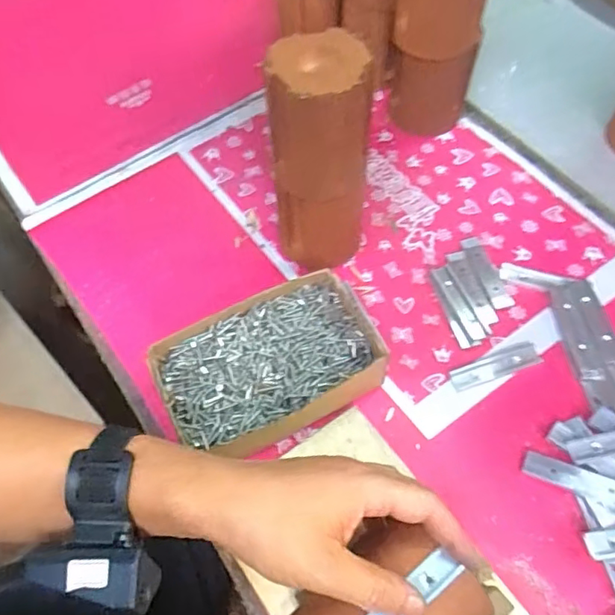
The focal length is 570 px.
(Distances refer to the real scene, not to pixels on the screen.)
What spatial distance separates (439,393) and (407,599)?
19.5 centimetres

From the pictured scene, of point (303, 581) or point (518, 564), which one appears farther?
point (518, 564)

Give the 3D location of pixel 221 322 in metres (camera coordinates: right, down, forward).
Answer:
(-0.072, 0.012, 0.466)

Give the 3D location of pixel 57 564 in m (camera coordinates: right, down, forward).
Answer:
(-0.139, 0.143, 0.305)

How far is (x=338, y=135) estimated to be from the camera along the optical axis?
408 millimetres

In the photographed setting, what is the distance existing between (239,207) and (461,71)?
9.94 inches

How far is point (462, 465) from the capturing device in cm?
45.0

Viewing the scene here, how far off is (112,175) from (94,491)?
0.390m

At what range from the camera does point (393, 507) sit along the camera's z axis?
0.327 m

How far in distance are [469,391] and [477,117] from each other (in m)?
0.313

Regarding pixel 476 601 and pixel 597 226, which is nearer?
pixel 476 601

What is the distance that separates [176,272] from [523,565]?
38.3 centimetres

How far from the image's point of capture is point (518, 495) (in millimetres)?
437

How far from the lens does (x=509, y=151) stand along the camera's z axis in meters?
0.604

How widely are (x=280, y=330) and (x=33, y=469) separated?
220mm

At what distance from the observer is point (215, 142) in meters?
0.628

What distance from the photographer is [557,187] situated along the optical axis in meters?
0.582

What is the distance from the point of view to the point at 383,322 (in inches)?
20.26

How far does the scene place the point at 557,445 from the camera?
1.467ft

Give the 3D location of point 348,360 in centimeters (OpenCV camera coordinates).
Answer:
(3.3, 4.3, 45.9)

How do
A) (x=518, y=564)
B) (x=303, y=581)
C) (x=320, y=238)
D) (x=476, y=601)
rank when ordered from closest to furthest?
1. (x=303, y=581)
2. (x=476, y=601)
3. (x=518, y=564)
4. (x=320, y=238)

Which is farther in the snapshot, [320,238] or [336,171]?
[320,238]

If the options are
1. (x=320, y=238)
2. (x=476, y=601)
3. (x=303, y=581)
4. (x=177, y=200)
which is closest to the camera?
(x=303, y=581)
